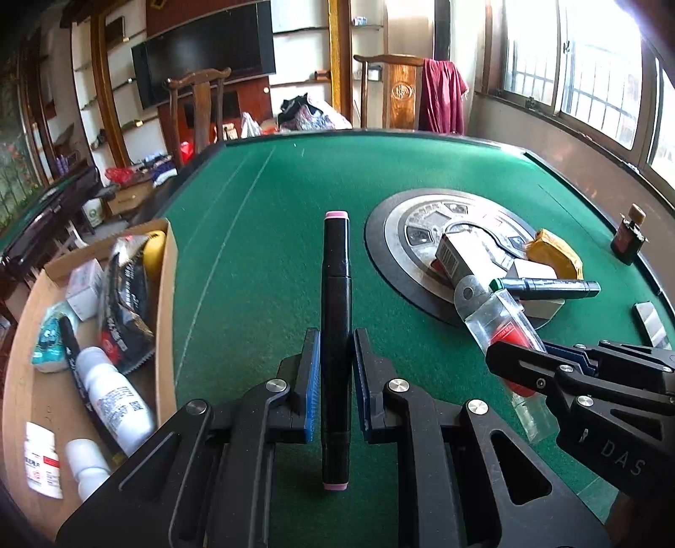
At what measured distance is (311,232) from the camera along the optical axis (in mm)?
263

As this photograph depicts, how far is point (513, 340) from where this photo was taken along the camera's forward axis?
4.18 inches

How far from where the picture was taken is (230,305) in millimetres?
199

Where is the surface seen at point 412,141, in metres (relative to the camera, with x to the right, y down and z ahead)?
(0.172, -0.297, 0.502)

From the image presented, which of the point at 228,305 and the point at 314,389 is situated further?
the point at 228,305

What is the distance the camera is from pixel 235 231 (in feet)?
0.894

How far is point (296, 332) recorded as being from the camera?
18.1cm

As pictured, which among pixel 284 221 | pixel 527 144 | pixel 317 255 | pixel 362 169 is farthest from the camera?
pixel 527 144

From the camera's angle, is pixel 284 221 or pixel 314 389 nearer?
pixel 314 389

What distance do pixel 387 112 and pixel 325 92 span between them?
1025 mm

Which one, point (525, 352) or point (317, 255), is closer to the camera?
point (525, 352)

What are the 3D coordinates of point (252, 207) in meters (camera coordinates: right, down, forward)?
(-0.103, -0.086, 0.308)

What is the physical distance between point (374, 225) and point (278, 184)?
0.168m

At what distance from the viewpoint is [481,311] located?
127mm

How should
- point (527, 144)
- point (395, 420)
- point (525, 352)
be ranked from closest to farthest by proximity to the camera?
point (395, 420) → point (525, 352) → point (527, 144)

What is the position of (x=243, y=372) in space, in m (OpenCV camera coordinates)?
(-0.061, 0.065, 0.158)

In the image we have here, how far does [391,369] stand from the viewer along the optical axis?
8.7 centimetres

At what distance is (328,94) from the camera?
175.8 centimetres

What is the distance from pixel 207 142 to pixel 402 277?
107.6cm

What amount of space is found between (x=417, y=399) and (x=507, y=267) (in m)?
0.214

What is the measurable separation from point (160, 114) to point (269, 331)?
8.576ft

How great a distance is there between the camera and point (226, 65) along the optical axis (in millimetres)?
1382

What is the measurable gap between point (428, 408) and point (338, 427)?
51 mm
